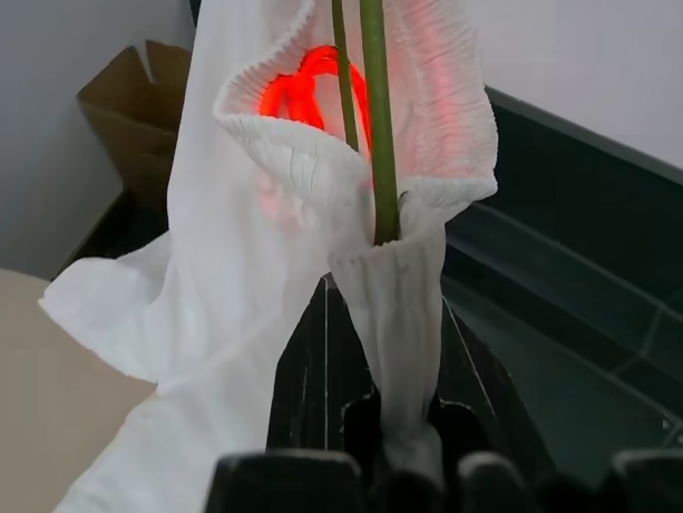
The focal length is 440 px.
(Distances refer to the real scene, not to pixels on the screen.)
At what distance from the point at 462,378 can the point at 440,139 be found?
5.6 cm

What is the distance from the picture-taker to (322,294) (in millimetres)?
74

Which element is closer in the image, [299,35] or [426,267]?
[426,267]

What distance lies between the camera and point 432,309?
66mm

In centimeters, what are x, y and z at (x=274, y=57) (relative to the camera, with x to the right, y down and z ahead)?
(-1.8, -5.3, 11.7)

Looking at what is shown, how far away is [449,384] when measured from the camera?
2.50 inches

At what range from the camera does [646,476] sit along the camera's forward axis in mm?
48

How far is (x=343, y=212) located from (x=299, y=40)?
0.068m

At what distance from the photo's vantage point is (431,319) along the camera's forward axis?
6.6 cm

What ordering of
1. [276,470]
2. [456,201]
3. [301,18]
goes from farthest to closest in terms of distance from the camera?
[301,18] > [456,201] > [276,470]

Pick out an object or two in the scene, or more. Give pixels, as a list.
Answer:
- wire hanger (378, 125)
- shorts (264, 216)

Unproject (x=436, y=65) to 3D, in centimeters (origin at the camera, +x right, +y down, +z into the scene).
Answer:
(2.1, -4.3, 9.8)

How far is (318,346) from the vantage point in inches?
2.62

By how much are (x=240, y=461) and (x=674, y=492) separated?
0.158ft

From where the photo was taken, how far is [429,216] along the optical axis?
0.069m

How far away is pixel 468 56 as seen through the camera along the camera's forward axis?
0.097 meters

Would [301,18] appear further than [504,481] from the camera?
Yes
